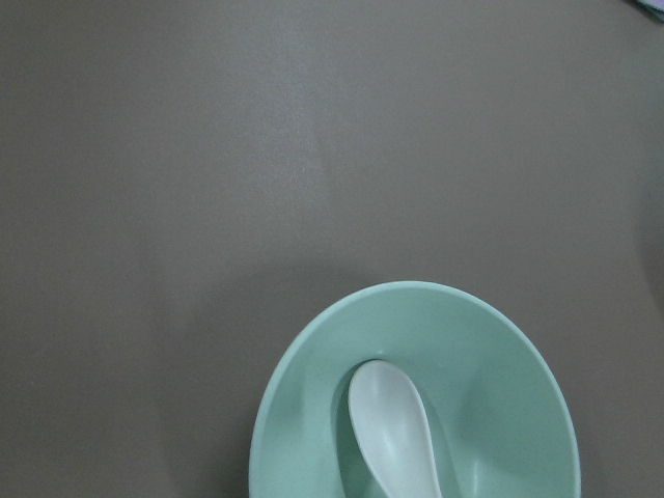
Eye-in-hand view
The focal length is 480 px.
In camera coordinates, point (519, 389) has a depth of 0.213 meters.
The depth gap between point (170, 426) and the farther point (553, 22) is 0.167 meters.
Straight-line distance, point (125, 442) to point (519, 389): 0.169 meters.
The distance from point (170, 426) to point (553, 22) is 0.385 meters.
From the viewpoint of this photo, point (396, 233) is 0.269 meters away.
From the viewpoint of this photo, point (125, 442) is 0.197 meters away.
